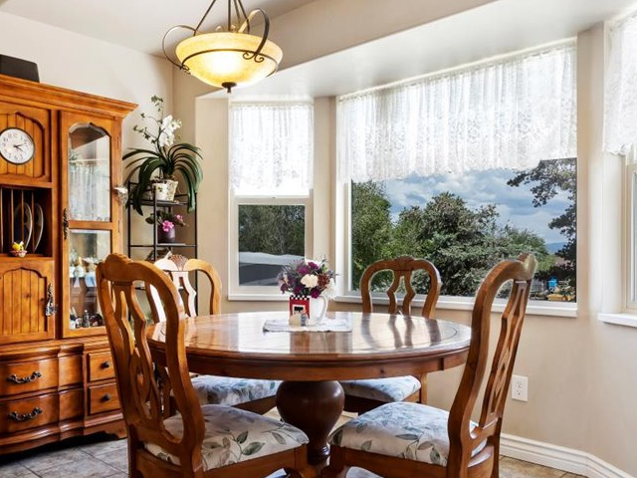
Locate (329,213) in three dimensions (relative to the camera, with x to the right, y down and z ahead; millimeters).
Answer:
(68, -171, 3880)

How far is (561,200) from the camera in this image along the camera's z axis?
120 inches

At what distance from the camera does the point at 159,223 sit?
3640 millimetres

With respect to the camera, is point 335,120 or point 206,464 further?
point 335,120

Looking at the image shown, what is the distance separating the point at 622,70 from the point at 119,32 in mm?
2848

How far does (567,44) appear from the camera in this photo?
9.64ft

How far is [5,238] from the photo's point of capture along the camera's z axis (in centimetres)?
283

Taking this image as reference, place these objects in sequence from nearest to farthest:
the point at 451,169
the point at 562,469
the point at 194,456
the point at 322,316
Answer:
1. the point at 194,456
2. the point at 322,316
3. the point at 562,469
4. the point at 451,169

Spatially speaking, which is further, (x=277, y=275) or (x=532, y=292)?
(x=277, y=275)

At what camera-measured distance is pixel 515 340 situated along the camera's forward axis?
189cm

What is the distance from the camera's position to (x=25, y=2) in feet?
10.1

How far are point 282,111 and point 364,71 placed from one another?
2.55 ft

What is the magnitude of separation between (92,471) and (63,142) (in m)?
1.72

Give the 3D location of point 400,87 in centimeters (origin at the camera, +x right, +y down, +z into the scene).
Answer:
(51, -96, 362)

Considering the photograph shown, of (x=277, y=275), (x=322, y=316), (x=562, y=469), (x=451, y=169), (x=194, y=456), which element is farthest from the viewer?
(x=277, y=275)

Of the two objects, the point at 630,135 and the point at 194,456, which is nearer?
the point at 194,456

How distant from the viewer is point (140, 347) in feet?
5.52

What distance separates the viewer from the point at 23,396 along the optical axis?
2.74 m

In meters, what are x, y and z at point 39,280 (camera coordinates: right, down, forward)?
(-1.48, 0.22, 2.87)

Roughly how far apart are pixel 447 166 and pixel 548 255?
748 millimetres

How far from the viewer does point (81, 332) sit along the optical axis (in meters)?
3.01

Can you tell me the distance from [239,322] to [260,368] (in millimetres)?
798

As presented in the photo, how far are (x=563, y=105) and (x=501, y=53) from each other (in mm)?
466
